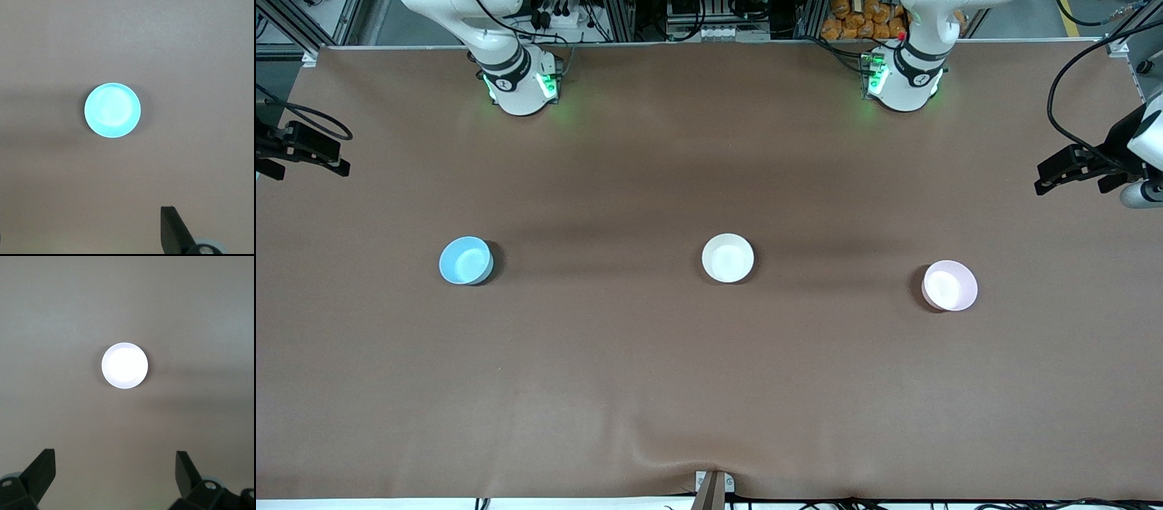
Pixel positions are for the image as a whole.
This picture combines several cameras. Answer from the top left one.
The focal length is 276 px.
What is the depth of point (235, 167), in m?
0.65
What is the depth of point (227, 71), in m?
0.60
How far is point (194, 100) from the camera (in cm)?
62.0
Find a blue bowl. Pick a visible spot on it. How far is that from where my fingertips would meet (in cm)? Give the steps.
Where the fingertips would meet: at (80, 211), depth ~ 16.4 cm
Blue bowl: at (111, 109), depth ~ 61.8 cm
Ahead = object depth - fingertip depth = 61.8 - 16.4 = 45.4 cm
Right of the fingertips ~ 4.1 cm
Down from the fingertips ~ -6.5 cm
Straight-line distance = sqrt(ahead**2 + right**2 + down**2) = sqrt(45.4**2 + 4.1**2 + (-6.5)**2) = 46.0 cm
